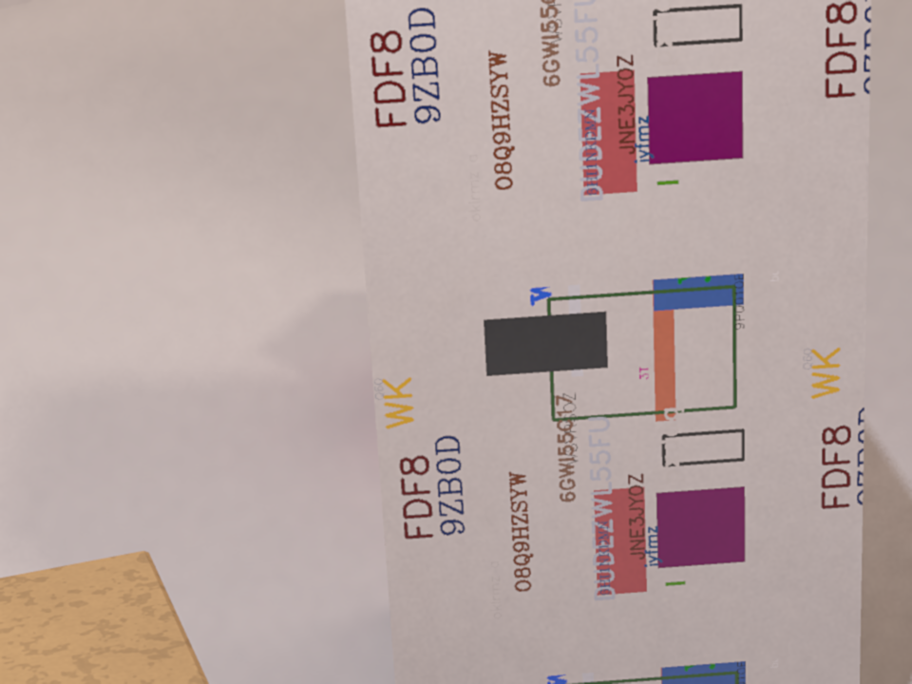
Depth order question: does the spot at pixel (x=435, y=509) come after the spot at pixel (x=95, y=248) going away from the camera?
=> no
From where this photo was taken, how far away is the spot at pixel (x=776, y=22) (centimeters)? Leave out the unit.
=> 23.0
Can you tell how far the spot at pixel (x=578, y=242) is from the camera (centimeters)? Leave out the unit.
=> 23.8
